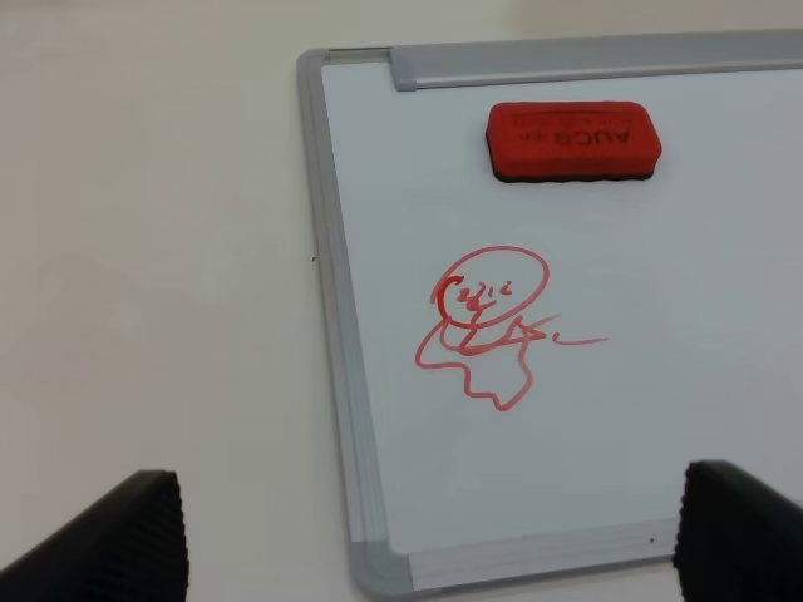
[request] What would the eraser at <540, 141> measure tip to tip? No need to be exact.
[reply] 4 inches
